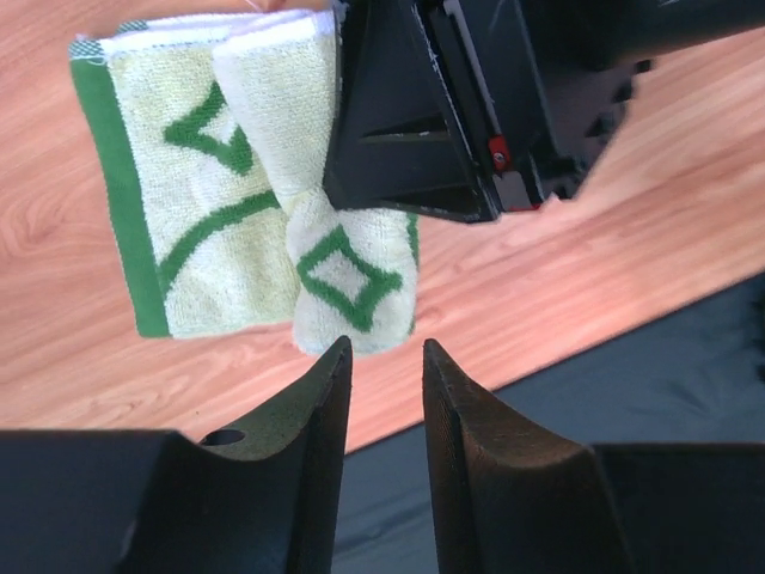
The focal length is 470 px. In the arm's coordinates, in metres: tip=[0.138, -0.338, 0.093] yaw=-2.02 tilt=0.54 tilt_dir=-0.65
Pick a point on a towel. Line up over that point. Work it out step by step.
Towel: at (354, 257)
Going straight down, the gripper lands at: (378, 315)
Gap right in the image ≈ -0.009 m
Gap up in the image ≈ 0.022 m
Image right, in the arm's axes = (cos(yaw), sin(yaw)) = (cos(-2.02), sin(-2.02)) = (-0.434, -0.901)
Image up, in the arm's axes = (-sin(yaw), cos(yaw)) = (0.901, -0.434)
Move = gap right × image right + gap up × image up = -0.009 × (-0.434, -0.901) + 0.022 × (0.901, -0.434) = (0.024, -0.001) m
Target = tip + move = (0.138, -0.338) + (0.024, -0.001) = (0.162, -0.339) m
Length of the move = √(0.024² + (-0.001)²) = 0.024 m
Already lined up (within 0.02 m)? 0.024 ≥ 0.02, so no
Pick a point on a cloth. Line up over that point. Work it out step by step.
Cloth: at (224, 254)
Going straight down, the gripper lands at: (378, 315)
Gap right in the image ≈ -0.062 m
Gap up in the image ≈ 0.019 m
Image right, in the arm's axes = (cos(yaw), sin(yaw)) = (cos(-2.02), sin(-2.02)) = (-0.434, -0.901)
Image up, in the arm's axes = (-sin(yaw), cos(yaw)) = (0.901, -0.434)
Move = gap right × image right + gap up × image up = -0.062 × (-0.434, -0.901) + 0.019 × (0.901, -0.434) = (0.044, 0.048) m
Target = tip + move = (0.138, -0.338) + (0.044, 0.048) = (0.182, -0.290) m
Length of the move = √(0.044² + 0.048²) = 0.065 m
Already lined up (within 0.02 m)? 0.065 ≥ 0.02, so no
